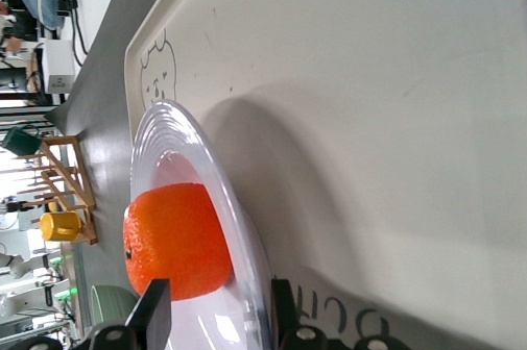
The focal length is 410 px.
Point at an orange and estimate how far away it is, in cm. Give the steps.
Position in the image: (172, 231)
Opposite edges: (159, 187), (187, 298)
Size in the image = sqrt((187 - 159)**2 + (298 - 187)**2) = 114 px
Physical size ~ 6.2 cm
Depth = focal length * physical size / size in the image = 410 * 6.2 / 114 = 22.3 cm
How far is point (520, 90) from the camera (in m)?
0.09
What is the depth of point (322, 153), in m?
0.16
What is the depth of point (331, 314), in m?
0.17
